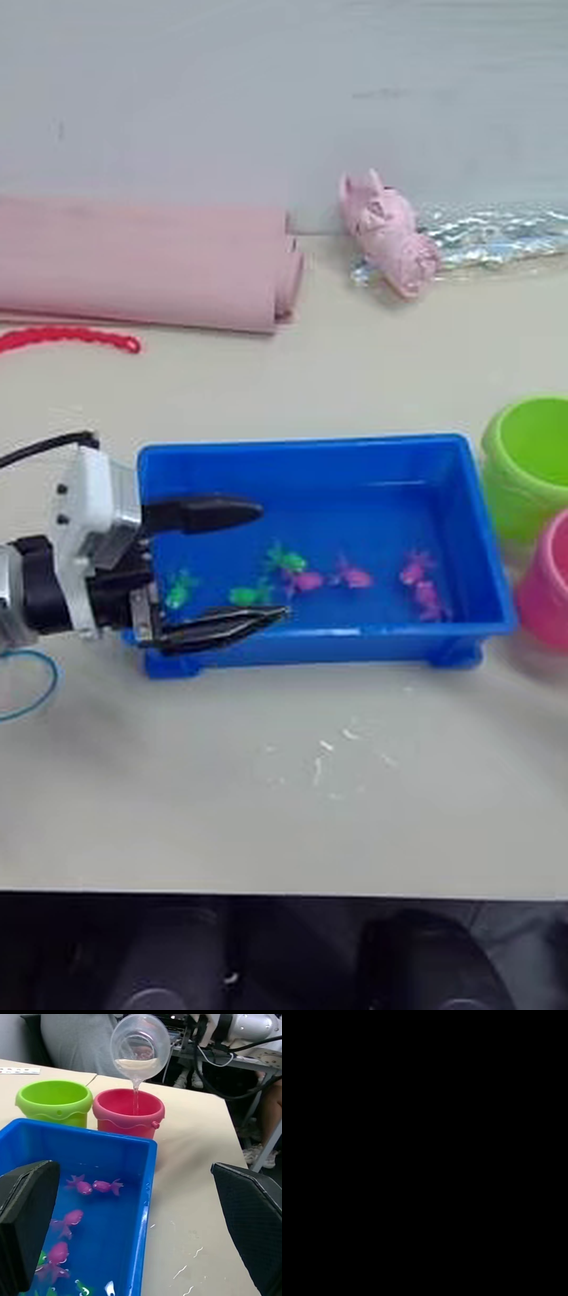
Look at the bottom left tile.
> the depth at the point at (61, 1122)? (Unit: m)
0.315
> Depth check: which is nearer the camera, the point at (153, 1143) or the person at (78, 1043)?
point at (153, 1143)
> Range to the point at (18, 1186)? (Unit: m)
0.065
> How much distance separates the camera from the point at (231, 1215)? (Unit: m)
0.086
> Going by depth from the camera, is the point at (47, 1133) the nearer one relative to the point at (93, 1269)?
nope
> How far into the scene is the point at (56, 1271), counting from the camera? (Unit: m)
0.198
